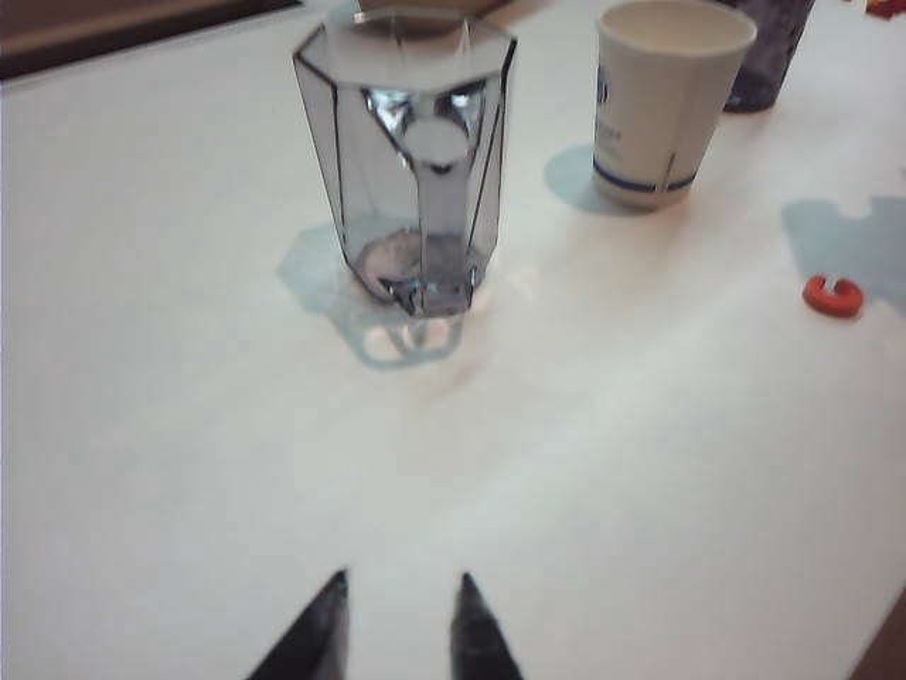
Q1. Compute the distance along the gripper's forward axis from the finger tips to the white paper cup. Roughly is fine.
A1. 23 cm

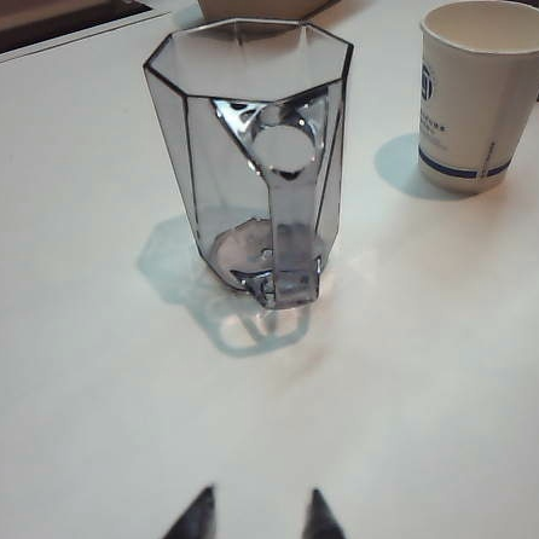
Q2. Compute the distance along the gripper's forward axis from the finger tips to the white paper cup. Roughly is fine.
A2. 22 cm

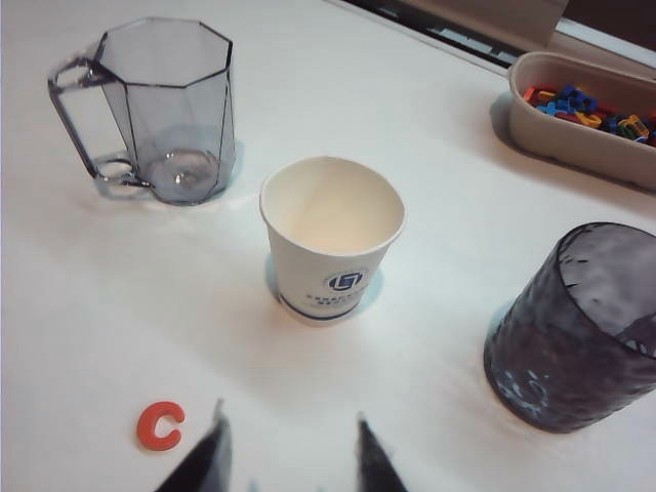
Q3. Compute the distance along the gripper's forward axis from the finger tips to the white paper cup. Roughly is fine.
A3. 19 cm

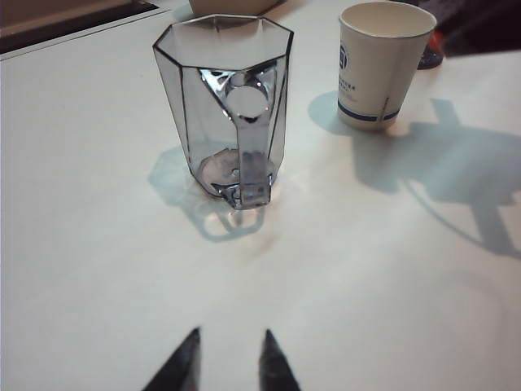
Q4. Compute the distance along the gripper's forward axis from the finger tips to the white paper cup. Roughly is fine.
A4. 22 cm

